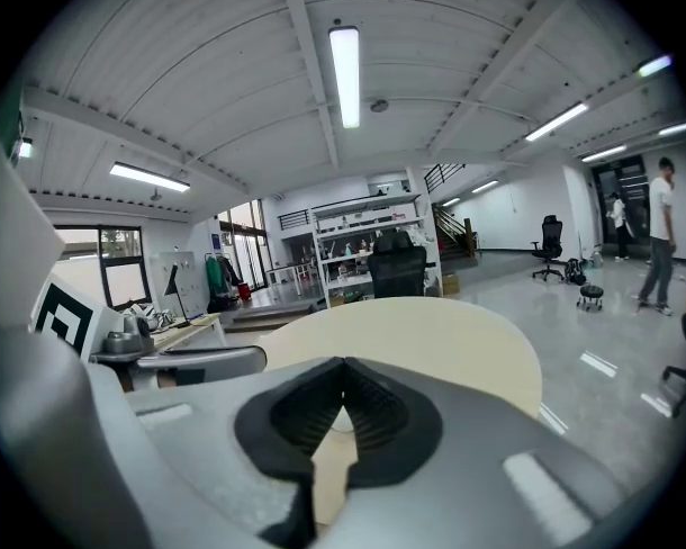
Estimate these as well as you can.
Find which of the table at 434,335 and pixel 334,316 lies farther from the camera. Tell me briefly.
Of the table at 434,335 and pixel 334,316, the more remote from the camera is pixel 334,316.
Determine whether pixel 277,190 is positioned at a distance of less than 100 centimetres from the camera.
no
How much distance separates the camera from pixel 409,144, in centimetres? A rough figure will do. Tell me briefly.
The distance from the camera to pixel 409,144 is 256 centimetres.
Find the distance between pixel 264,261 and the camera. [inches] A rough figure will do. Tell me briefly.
The distance from the camera to pixel 264,261 is 198 inches.
